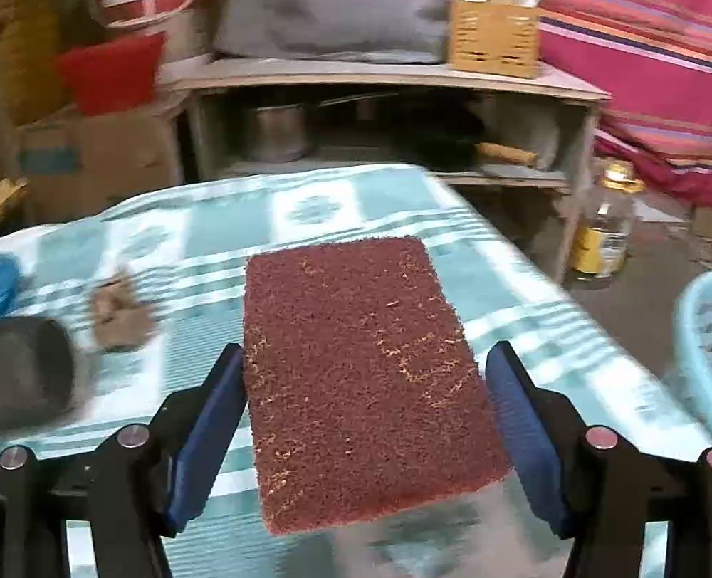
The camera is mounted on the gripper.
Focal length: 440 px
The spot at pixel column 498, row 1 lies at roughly 24.0 in from the camera.
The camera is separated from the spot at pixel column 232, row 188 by 16.2 in.
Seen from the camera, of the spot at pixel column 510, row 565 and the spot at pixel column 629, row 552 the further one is the spot at pixel column 510, row 565.
